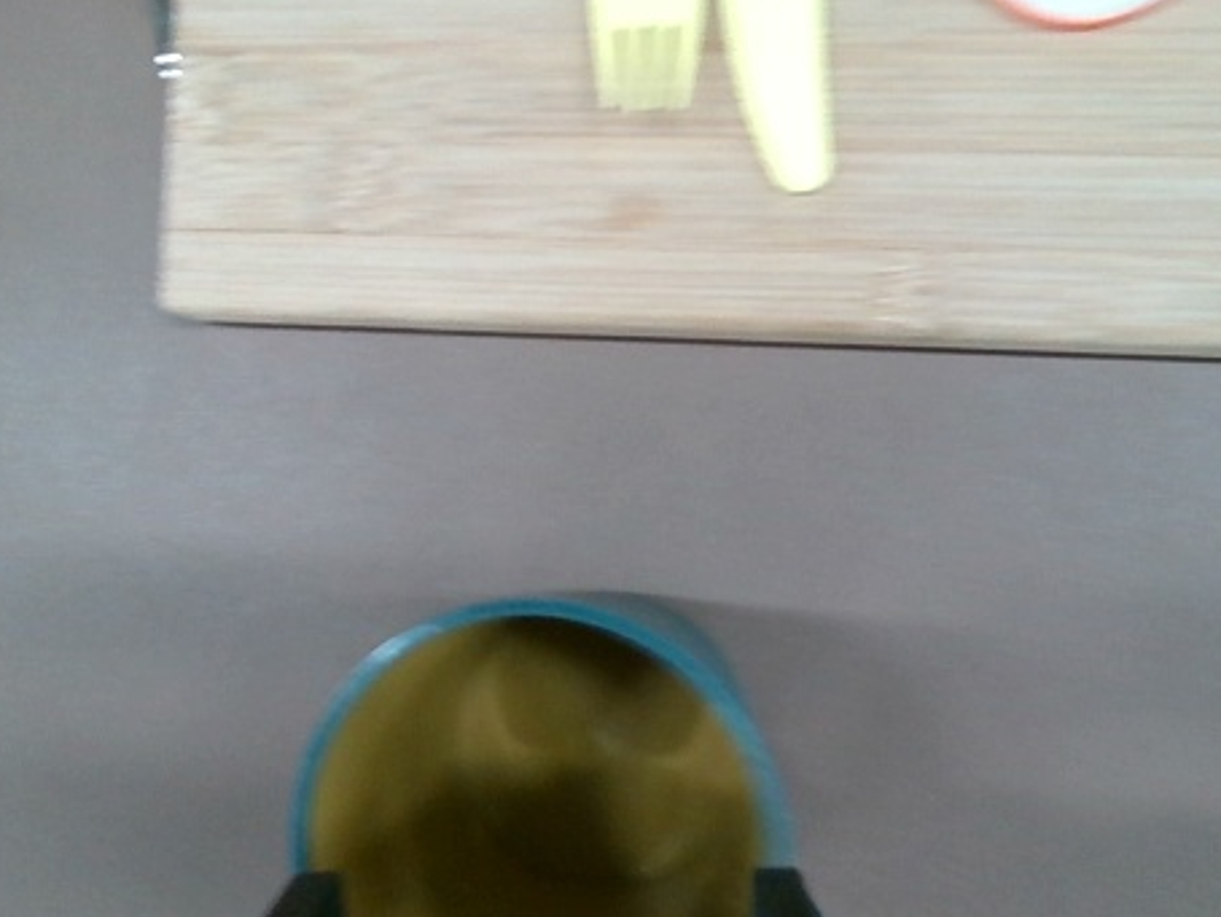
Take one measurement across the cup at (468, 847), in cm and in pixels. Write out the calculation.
Physical span ≈ 9.0 cm
Endpoints: (294, 849), (791, 844)
Span in pixels = √((791 - 294)² + (849 - 844)²) = 497 px
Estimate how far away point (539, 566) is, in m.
0.267
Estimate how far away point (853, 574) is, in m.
0.254
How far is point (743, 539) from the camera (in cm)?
25.8
